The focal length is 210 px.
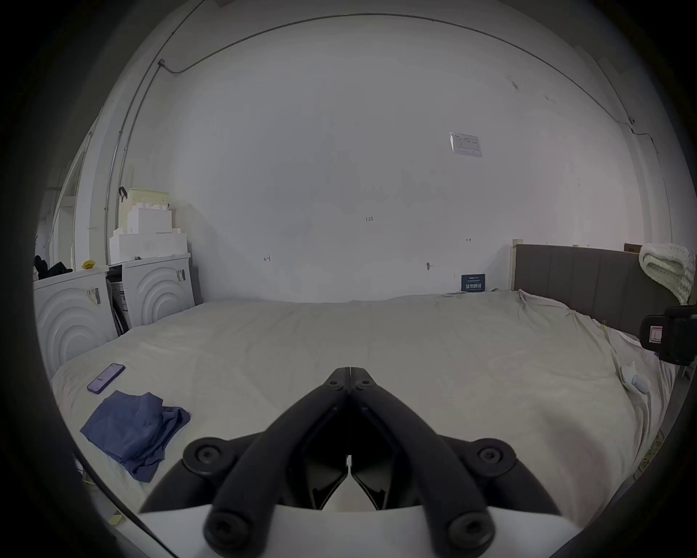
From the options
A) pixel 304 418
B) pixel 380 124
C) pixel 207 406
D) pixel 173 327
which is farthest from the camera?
pixel 380 124

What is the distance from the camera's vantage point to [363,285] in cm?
120.6

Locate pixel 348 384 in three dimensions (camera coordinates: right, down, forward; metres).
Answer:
(0.000, 0.051, 0.092)

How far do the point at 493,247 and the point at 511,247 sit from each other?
0.492 feet

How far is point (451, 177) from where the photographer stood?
1.060 m

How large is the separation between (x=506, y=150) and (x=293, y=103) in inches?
59.76

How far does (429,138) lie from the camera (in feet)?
3.373

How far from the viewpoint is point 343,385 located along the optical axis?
90 mm

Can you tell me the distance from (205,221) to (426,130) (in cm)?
163.3

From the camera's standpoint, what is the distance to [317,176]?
1.126 m

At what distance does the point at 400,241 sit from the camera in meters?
1.151

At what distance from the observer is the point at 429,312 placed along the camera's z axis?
847 millimetres

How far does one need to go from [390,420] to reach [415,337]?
2.022ft

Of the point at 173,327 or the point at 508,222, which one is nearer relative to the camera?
the point at 173,327

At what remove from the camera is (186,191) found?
1203 mm

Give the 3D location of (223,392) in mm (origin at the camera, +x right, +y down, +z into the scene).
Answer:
(-285, 256, 364)

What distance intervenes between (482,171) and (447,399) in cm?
134.3

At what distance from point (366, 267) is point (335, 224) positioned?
310 millimetres

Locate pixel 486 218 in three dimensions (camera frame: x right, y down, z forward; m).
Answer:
(0.864, -0.387, 1.078)

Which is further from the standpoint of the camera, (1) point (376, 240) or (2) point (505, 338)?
(1) point (376, 240)

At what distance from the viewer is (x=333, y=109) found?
40.83 inches

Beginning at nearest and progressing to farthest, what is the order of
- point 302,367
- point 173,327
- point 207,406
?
point 207,406 < point 302,367 < point 173,327

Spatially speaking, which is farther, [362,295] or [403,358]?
[362,295]
